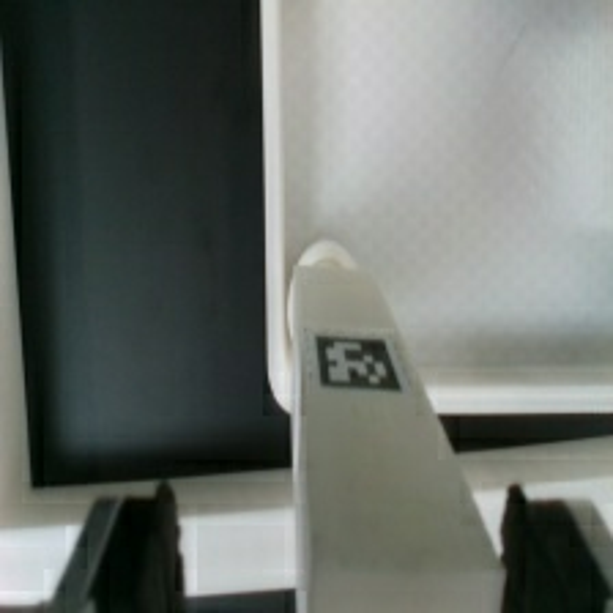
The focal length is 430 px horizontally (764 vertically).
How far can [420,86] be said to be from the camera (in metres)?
0.204

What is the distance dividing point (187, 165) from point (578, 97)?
186 mm

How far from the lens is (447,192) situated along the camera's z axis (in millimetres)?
207

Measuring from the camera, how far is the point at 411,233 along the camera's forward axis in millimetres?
208

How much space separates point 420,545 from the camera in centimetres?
6.9

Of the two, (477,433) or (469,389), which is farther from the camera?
(477,433)

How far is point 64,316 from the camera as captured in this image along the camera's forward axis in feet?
0.703

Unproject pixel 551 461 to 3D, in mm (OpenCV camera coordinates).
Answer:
(111, 42, 201)

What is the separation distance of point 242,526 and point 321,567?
0.425 feet

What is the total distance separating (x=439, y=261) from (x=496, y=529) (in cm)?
7.2

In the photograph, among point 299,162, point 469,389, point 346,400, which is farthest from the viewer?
point 299,162

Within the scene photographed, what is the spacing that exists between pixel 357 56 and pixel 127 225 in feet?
0.393

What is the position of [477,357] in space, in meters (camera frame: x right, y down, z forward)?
(0.081, 0.015, 0.212)

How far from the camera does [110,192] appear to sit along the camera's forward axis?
0.690 ft

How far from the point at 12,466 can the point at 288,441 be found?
131 millimetres

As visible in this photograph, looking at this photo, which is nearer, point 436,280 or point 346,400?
point 346,400

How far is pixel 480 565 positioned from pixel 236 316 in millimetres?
161

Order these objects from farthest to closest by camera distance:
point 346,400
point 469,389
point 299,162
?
point 299,162, point 469,389, point 346,400

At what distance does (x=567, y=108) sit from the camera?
0.668 ft

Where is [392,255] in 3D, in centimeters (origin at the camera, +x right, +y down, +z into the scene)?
(4.0, -1.2, 20.9)

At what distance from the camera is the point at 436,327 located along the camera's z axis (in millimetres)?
210

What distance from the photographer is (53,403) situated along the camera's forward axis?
0.711 feet

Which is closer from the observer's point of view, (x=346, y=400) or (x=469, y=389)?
(x=346, y=400)
